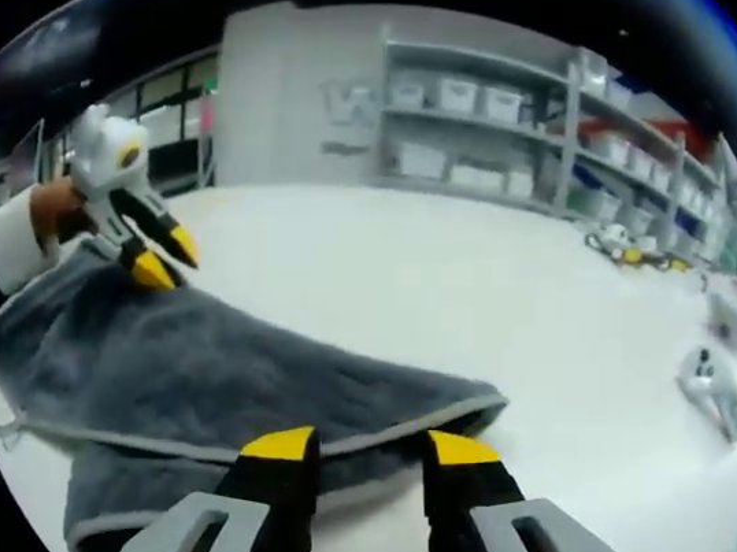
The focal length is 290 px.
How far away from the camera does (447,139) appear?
2413 mm

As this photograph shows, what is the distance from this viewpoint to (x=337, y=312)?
0.25 meters

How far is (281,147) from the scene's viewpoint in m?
2.50

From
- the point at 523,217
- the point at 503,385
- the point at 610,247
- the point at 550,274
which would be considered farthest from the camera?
the point at 523,217

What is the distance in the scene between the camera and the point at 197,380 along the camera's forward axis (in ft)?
0.48

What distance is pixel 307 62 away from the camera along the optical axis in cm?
218.8

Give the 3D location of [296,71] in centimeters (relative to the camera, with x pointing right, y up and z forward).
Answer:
(-66.5, 197.4, 222.2)

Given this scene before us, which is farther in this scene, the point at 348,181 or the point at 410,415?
the point at 348,181

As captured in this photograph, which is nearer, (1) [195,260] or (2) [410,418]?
(2) [410,418]

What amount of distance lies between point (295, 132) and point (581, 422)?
2.90 m

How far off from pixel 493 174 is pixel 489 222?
1.81 meters

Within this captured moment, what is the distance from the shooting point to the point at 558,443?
0.13m

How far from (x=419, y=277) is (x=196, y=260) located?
248mm

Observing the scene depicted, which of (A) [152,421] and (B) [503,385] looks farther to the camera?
(B) [503,385]

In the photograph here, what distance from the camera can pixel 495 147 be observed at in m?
2.37

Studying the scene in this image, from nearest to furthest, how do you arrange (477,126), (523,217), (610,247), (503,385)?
(503,385)
(610,247)
(523,217)
(477,126)

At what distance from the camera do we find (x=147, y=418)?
0.12 m

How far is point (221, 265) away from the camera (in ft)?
1.10

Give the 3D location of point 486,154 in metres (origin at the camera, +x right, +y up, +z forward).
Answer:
(1.106, 1.163, 2.409)

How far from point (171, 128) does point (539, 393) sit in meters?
4.46

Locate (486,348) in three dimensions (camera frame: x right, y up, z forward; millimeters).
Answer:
(97, -58, 218)

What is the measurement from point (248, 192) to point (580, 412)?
1021 millimetres

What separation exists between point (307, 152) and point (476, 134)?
1.59 meters
